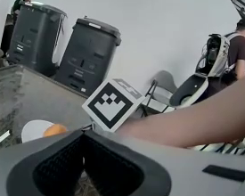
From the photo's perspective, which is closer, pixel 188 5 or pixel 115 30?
pixel 115 30

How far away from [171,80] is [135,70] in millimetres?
588

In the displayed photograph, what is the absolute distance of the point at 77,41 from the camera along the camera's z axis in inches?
50.24

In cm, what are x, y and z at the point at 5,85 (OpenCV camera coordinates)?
(-39.3, -2.6, 34.8)

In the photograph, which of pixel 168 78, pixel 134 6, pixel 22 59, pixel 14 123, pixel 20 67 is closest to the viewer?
pixel 14 123

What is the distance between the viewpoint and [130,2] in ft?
5.638

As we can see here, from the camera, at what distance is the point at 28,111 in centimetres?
34.2

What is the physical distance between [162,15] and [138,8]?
0.381 meters

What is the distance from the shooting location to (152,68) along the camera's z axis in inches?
84.29

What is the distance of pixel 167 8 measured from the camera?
1.780 metres

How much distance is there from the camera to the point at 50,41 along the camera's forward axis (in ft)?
4.586

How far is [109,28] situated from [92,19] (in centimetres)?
25.6

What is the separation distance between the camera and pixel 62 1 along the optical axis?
1.638 meters

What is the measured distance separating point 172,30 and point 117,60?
0.969m

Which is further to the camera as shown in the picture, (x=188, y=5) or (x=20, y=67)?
(x=188, y=5)

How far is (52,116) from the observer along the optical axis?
391mm

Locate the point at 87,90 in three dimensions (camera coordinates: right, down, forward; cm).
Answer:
(-38.1, -7.8, 147.1)
